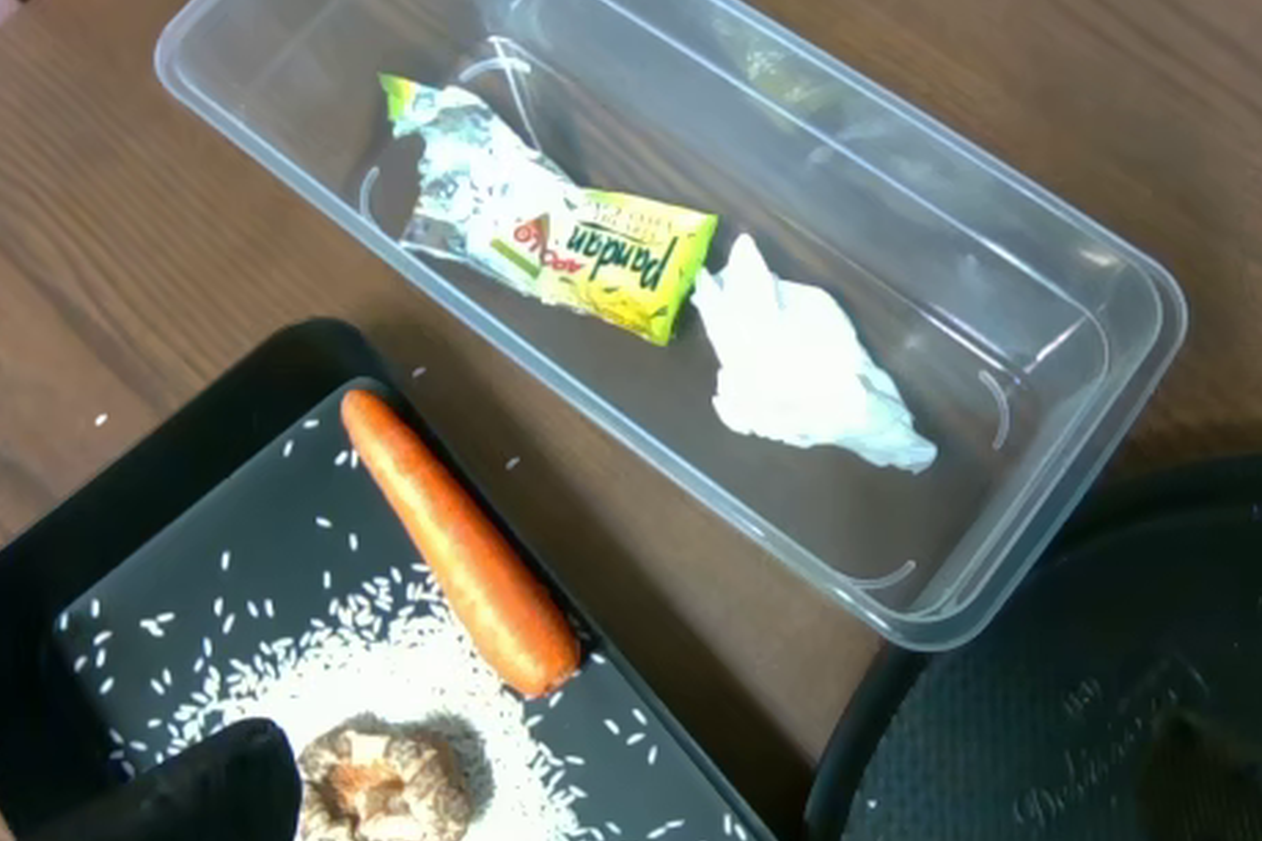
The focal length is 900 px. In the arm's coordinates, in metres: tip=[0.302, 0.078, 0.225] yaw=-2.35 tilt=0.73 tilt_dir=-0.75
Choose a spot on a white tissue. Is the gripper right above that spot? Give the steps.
White tissue: pixel (806, 394)
Where the gripper would land: (730, 713)
Gap right in the picture ~ 0.027 m
Gap up in the picture ~ 0.108 m
Picture right, in the arm's axes = (cos(yaw), sin(yaw)) = (cos(-2.35), sin(-2.35)) = (-0.703, -0.711)
Picture up, in the arm's axes = (-sin(yaw), cos(yaw)) = (0.711, -0.703)
Move = gap right * picture right + gap up * picture up = 0.027 * (-0.703, -0.711) + 0.108 * (0.711, -0.703) = (0.058, -0.095) m
Target = tip + move = (0.302, 0.078) + (0.058, -0.095) = (0.360, -0.017) m
Length of the move = sqrt(0.058**2 + (-0.095)**2) = 0.111 m
Lined up (within 0.02 m)? 0.111 >= 0.02, so no
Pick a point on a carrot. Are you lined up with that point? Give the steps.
Carrot: pixel (496, 595)
Where the gripper would land: (730, 713)
Gap right in the picture ~ -0.081 m
Gap up in the picture ~ 0.039 m
Picture right, in the arm's axes = (cos(yaw), sin(yaw)) = (cos(-2.35), sin(-2.35)) = (-0.703, -0.711)
Picture up, in the arm's axes = (-sin(yaw), cos(yaw)) = (0.711, -0.703)
Move = gap right * picture right + gap up * picture up = -0.081 * (-0.703, -0.711) + 0.039 * (0.711, -0.703) = (0.085, 0.030) m
Target = tip + move = (0.302, 0.078) + (0.085, 0.030) = (0.387, 0.108) m
Length of the move = sqrt(0.085**2 + 0.030**2) = 0.090 m
Lined up (within 0.02 m)? 0.090 >= 0.02, so no
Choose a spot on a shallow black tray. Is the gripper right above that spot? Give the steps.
Shallow black tray: pixel (31, 724)
Where the gripper would land: (730, 713)
Gap right in the picture ~ -0.255 m
Gap up in the picture ~ -0.006 m
Picture right, in the arm's axes = (cos(yaw), sin(yaw)) = (cos(-2.35), sin(-2.35)) = (-0.703, -0.711)
Picture up, in the arm's axes = (-sin(yaw), cos(yaw)) = (0.711, -0.703)
Move = gap right * picture right + gap up * picture up = -0.255 * (-0.703, -0.711) + (-0.006) * (0.711, -0.703) = (0.175, 0.186) m
Target = tip + move = (0.302, 0.078) + (0.175, 0.186) = (0.477, 0.264) m
Length of the move = sqrt(0.175**2 + 0.186**2) = 0.255 m
Lined up (within 0.02 m)? 0.255 >= 0.02, so no
